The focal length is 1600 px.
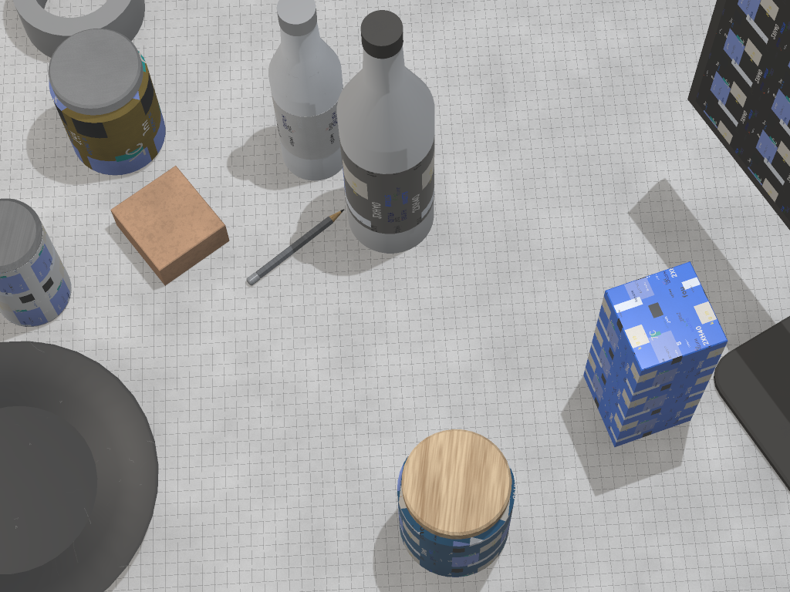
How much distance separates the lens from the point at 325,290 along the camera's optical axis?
4.537ft

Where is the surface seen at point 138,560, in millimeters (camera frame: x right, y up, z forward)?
(-207, -214, 1293)

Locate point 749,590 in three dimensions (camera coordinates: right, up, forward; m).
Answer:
(0.282, -0.235, 1.274)

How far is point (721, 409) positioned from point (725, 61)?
0.991 feet

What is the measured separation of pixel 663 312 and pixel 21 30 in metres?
0.683

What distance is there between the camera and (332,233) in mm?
1404

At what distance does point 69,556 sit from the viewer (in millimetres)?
1289

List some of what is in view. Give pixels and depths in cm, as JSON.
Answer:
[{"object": "box", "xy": [170, 225], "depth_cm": 137.3}, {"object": "jar", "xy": [106, 101], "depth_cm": 132.1}]

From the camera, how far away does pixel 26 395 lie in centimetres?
134.3

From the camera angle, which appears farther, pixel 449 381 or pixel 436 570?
pixel 449 381

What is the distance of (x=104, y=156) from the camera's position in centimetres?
139.1

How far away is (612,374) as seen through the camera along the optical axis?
124.6 cm

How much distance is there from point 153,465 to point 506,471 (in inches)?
11.93

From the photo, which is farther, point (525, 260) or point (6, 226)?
point (525, 260)

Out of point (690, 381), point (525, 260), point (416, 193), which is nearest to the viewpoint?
point (690, 381)

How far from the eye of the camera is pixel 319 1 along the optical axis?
4.916ft

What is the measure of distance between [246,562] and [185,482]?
8.5cm

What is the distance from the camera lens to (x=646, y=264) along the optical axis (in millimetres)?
1387
